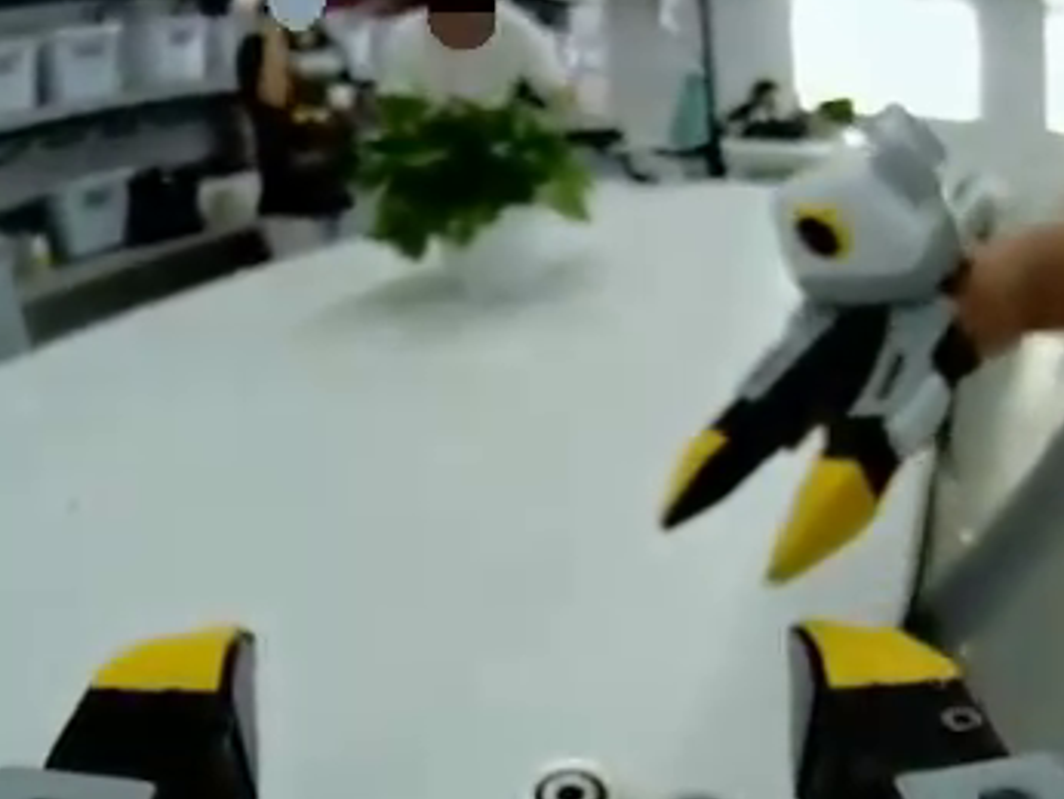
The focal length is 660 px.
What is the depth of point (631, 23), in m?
4.746
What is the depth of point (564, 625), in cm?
33.8
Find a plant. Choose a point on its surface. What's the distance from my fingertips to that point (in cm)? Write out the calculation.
Where the fingertips would meet: pixel (527, 635), depth ~ 11.6 cm
Plant: pixel (447, 161), depth ~ 83.2 cm
Forward = object depth - fingertip depth = 83.2 - 11.6 = 71.6 cm
Right of the fingertips ~ -8.4 cm
Down from the fingertips ~ -27.8 cm
Straight-line distance = sqrt(forward**2 + right**2 + down**2) = sqrt(71.6**2 + (-8.4)**2 + (-27.8)**2) = 77.3 cm
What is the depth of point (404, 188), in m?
0.864
